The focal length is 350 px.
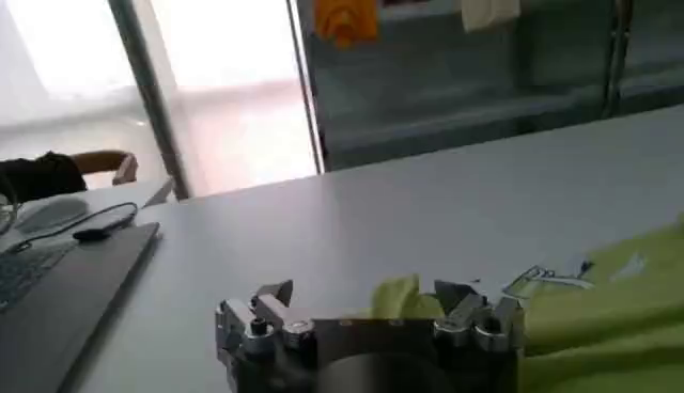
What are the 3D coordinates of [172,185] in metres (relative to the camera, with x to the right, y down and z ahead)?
(-0.374, -0.034, 0.770)

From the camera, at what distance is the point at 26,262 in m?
0.431

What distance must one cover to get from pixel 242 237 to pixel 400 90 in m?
1.228

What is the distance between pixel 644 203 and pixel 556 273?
0.577ft

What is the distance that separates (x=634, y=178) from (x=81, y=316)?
0.610 meters

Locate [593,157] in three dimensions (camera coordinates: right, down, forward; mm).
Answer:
(364, -63, 509)

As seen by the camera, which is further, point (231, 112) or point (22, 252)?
point (231, 112)

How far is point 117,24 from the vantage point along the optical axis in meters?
1.463

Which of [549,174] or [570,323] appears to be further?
[549,174]

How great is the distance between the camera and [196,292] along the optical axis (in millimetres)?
340

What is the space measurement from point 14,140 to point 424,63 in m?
1.874

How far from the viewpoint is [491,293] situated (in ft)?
0.902

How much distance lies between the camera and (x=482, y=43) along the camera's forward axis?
4.830 feet

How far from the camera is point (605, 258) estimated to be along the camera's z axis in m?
0.291

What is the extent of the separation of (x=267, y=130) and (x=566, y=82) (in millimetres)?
1306

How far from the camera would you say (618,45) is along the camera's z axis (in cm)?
108.9

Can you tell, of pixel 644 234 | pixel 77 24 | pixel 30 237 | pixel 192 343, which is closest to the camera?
pixel 192 343

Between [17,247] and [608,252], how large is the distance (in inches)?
28.00

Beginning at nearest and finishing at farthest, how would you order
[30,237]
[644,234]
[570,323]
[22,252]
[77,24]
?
[570,323] → [644,234] → [22,252] → [30,237] → [77,24]

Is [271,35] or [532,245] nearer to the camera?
[532,245]

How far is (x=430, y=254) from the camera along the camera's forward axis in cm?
34.0

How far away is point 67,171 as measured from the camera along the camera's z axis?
1.437 metres

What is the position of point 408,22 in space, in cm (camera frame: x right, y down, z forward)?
(26.0, -70.6, 139.3)
